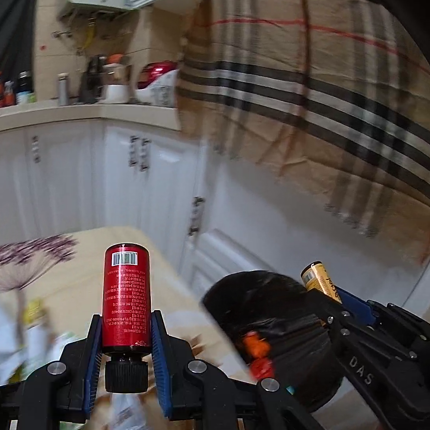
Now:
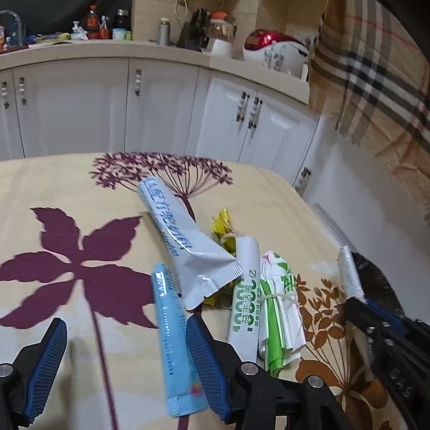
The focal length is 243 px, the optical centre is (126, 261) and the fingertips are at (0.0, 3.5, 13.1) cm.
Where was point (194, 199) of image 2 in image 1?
[26, 289]
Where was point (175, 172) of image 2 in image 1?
[19, 263]
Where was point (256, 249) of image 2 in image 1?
[43, 337]
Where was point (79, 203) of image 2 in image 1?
out of view
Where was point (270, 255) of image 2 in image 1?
[62, 336]
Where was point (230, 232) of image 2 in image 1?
[32, 322]
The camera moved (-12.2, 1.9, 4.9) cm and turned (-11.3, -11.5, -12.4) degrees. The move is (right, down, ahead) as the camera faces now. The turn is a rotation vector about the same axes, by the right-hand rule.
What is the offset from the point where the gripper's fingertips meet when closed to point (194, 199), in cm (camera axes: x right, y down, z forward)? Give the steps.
In image 1: (26, 289)
Lens distortion: too large to triangulate
Depth by eye ≈ 22.2 cm
Right of the camera ≈ 6.6 cm
Down from the camera ≈ -6.0 cm
From the fingertips = (right, down, depth) - fingertips = (6.6, -6.0, 22.2) - (0.0, 3.5, 13.1) = (6.6, -9.5, 9.1) cm
Between the fingers? no
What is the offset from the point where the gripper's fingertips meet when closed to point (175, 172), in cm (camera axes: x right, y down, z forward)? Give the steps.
In image 1: (19, 263)
Lens distortion: too large to triangulate
Depth by eye ≈ 25.2 cm
Right of the camera ≈ 5.5 cm
Down from the camera ≈ -9.8 cm
From the fingertips = (right, down, depth) - fingertips = (5.5, -9.8, 25.2) - (0.0, 3.5, 13.1) = (5.5, -13.3, 12.1) cm
Between the fingers? no
